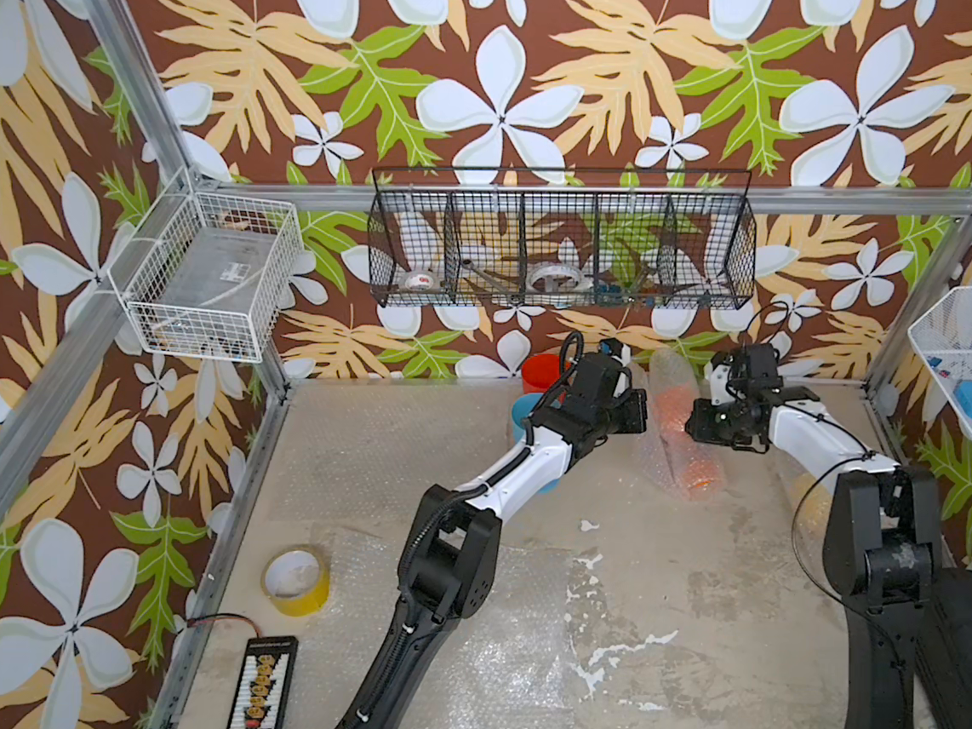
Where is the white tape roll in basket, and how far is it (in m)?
(553, 269), 1.000 m
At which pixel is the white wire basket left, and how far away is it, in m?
(210, 274), 0.875 m
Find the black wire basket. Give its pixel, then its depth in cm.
(479, 237), 101.9 cm
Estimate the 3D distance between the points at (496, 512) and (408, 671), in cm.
19.3
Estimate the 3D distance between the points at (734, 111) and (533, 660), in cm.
81.5
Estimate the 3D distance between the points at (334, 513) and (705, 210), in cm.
76.3
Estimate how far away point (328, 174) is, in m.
0.94
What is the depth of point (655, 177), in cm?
94.2
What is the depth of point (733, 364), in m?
0.90
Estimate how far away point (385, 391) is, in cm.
122.1
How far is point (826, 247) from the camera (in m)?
1.04
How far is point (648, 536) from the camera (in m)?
1.02
